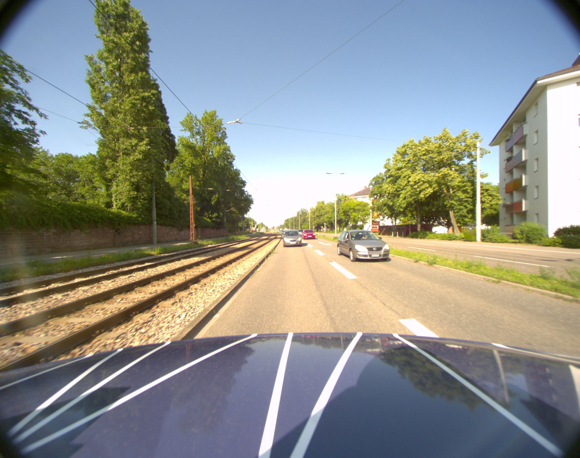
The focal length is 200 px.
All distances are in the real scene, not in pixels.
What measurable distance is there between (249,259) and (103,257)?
8088 mm

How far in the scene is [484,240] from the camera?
20.0m

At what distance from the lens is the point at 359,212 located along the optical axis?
48.4m

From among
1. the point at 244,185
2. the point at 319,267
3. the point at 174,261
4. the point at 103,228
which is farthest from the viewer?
the point at 244,185

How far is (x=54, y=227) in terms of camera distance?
12868 millimetres

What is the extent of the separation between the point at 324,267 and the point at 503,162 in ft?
118

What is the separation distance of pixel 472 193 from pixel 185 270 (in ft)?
89.4

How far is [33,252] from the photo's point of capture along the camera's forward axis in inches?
463

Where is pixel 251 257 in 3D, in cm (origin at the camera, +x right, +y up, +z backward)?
(-237, -155, -1225)

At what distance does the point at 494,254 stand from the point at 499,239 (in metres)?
7.50

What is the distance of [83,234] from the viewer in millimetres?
14591

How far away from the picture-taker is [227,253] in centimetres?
1500

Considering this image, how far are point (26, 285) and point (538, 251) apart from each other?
25658 millimetres

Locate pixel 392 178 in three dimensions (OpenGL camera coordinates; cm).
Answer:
(1577, 817, -3171)

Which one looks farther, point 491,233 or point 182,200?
point 182,200

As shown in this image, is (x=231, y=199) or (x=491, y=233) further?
(x=231, y=199)

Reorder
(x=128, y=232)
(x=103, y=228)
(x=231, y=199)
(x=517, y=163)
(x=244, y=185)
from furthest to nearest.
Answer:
(x=244, y=185)
(x=231, y=199)
(x=517, y=163)
(x=128, y=232)
(x=103, y=228)

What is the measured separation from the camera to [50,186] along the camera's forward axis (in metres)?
45.1

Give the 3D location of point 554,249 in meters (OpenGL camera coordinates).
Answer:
(18.00, -1.24, -13.92)

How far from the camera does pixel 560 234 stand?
14100mm

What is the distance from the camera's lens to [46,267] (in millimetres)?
8520

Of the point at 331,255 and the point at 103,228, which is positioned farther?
the point at 103,228

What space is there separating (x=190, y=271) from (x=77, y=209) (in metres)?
12.4
